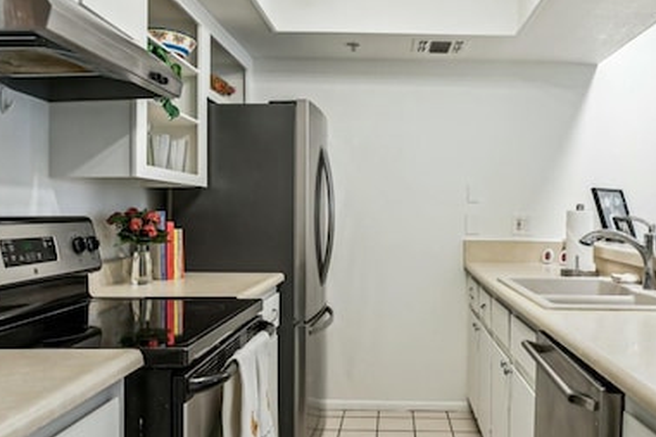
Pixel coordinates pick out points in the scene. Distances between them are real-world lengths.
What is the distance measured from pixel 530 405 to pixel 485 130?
6.77ft

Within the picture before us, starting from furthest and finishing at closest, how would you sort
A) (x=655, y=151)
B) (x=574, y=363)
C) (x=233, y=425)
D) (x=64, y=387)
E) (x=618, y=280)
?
1. (x=655, y=151)
2. (x=618, y=280)
3. (x=233, y=425)
4. (x=574, y=363)
5. (x=64, y=387)

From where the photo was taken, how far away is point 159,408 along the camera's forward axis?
1250 millimetres

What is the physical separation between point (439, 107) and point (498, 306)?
4.98ft

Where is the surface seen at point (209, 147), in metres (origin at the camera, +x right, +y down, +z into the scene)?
(-0.56, -0.34, 2.76)

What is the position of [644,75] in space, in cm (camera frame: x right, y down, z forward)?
(202, -91, 332)

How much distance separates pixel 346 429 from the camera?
317cm

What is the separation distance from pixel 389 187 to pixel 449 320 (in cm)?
92

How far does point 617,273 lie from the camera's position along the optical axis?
8.30ft

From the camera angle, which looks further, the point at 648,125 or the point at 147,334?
the point at 648,125

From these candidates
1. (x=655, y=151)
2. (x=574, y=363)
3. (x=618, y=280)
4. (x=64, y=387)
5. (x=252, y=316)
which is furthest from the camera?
(x=655, y=151)

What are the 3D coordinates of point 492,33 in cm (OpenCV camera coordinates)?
(89, -99, 287)

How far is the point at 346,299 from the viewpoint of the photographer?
349 centimetres

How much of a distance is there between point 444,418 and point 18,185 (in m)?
2.57

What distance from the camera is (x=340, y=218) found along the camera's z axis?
350 centimetres

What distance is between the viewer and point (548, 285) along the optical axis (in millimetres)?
2542

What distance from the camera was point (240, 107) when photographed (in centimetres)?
274

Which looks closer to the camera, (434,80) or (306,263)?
(306,263)

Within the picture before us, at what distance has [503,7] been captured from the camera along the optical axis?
287cm

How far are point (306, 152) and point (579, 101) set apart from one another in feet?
6.13

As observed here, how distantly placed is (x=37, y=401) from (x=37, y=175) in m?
1.21

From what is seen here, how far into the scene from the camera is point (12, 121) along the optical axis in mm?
1799
